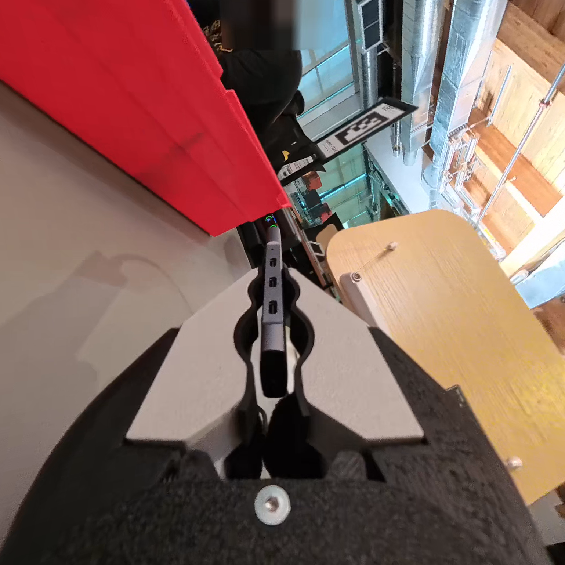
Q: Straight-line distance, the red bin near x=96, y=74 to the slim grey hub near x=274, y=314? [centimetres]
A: Around 18.5cm, point to point.
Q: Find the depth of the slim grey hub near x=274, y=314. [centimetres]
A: The depth is 10.6cm.
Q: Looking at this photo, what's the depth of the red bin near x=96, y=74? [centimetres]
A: Somewhere near 18.0cm.
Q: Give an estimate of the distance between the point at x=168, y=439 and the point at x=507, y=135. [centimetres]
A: About 528.1cm apart.
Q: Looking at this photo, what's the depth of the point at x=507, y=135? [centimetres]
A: 402.1cm or so.
